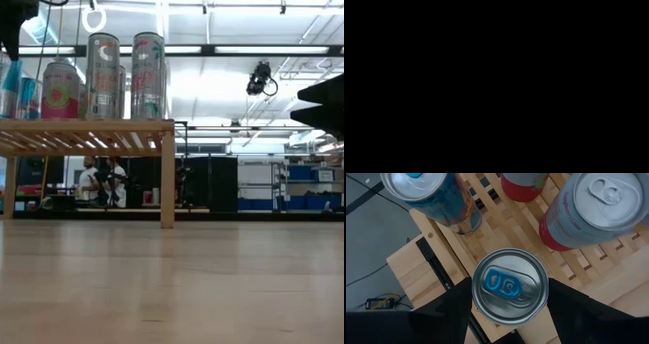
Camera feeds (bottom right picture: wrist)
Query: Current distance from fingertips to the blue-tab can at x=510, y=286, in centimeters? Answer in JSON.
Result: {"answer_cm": 0.6}
